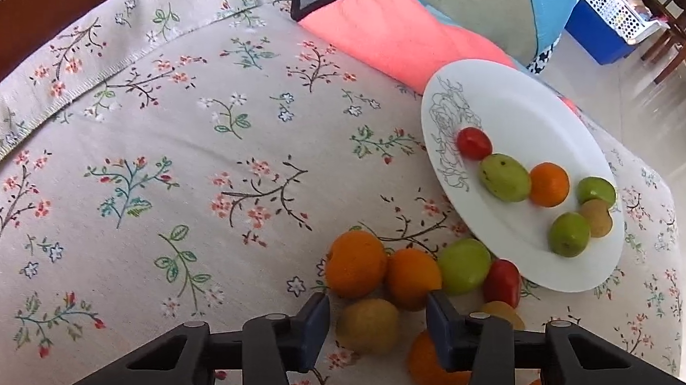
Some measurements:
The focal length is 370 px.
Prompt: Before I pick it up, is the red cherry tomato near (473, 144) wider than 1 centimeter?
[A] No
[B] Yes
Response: B

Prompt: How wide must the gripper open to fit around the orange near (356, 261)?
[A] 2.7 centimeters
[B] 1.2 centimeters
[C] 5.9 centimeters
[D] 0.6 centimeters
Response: A

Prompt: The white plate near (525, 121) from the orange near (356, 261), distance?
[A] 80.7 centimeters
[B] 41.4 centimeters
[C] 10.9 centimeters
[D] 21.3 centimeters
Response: D

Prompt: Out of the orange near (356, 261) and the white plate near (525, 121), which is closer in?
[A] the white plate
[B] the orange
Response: B

